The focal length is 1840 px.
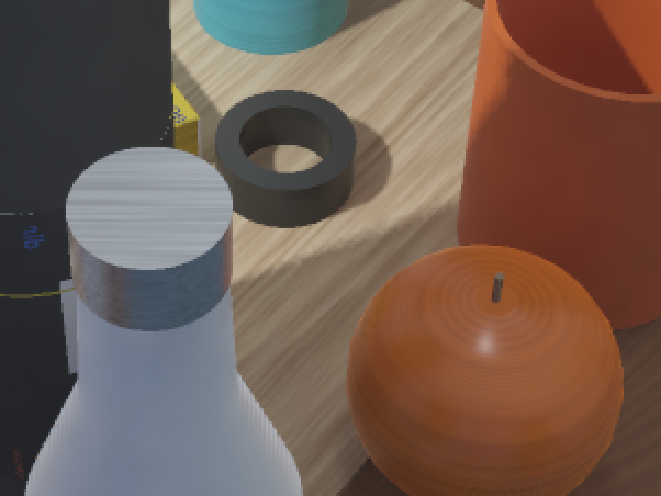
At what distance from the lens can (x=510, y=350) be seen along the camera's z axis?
0.51m

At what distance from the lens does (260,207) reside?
0.63 m

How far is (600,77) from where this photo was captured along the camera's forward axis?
0.63 metres

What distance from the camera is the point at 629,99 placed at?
531mm

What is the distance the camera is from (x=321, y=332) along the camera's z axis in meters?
0.60
